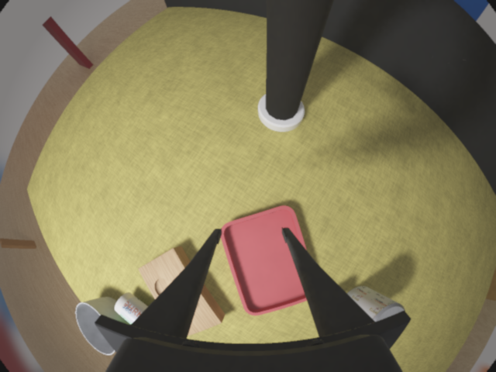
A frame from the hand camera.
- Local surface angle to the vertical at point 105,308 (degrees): 2
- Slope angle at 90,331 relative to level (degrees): 88
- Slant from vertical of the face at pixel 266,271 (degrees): 90
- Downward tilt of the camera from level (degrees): 77
